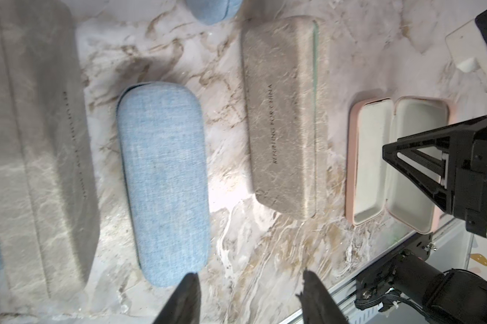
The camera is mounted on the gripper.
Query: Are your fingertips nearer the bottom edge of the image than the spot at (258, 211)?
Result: Yes.
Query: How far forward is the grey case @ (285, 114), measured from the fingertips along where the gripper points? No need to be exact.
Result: Estimated 0.13 m.
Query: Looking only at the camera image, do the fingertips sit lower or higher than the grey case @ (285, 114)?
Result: The fingertips are lower in the camera image.
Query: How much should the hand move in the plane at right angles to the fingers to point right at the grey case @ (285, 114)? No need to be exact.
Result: 0.03 m to the right and 0.02 m up, roughly.
